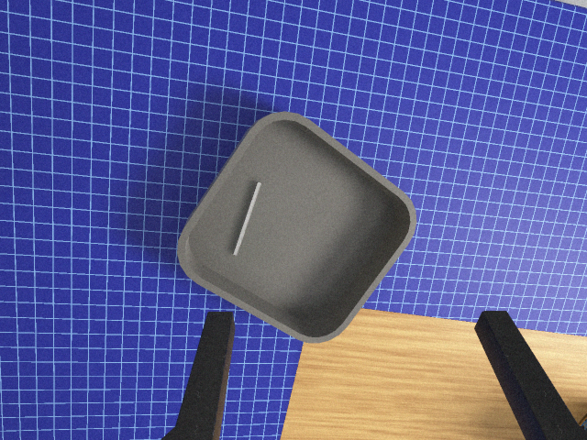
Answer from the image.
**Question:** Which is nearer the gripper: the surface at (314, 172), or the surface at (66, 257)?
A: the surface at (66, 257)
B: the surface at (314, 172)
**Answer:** B

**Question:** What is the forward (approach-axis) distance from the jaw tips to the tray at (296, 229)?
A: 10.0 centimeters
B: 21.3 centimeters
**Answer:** A

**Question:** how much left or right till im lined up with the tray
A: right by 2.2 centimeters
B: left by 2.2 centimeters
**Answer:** B

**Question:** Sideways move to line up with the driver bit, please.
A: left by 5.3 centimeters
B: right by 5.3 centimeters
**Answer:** A

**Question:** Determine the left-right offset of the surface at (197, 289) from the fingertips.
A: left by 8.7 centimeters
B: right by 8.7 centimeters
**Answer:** A

